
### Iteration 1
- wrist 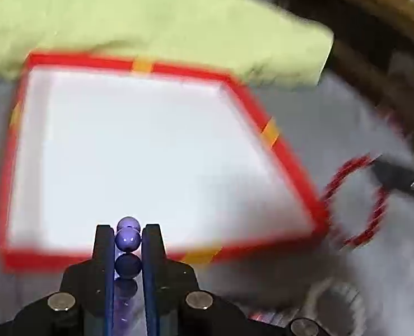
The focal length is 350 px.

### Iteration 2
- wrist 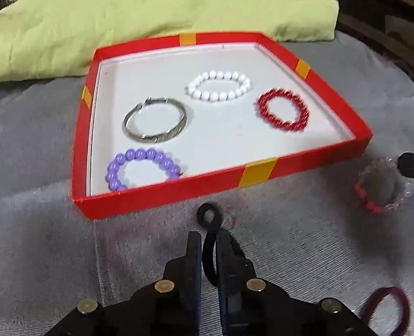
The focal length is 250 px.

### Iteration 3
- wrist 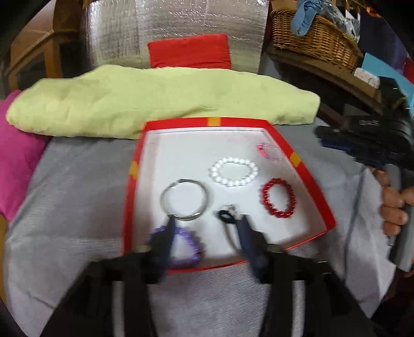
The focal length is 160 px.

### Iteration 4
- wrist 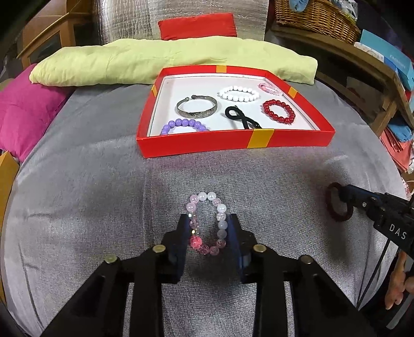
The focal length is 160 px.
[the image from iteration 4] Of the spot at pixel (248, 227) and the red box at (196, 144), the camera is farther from the red box at (196, 144).
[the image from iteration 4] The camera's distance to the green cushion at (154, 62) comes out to 11 inches.
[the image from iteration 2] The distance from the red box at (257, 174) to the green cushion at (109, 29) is 12 inches.
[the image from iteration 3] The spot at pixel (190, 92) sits 12 inches from the camera.
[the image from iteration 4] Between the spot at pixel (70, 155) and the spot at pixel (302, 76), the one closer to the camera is the spot at pixel (70, 155).
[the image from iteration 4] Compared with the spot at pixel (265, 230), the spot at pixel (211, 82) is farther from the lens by 7 inches.
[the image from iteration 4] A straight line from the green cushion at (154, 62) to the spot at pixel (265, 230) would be 15 inches long.
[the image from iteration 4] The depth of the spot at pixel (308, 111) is 9 inches.
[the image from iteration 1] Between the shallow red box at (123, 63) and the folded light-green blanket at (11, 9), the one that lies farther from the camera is the shallow red box.
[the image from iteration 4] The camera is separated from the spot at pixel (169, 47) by 11 inches.
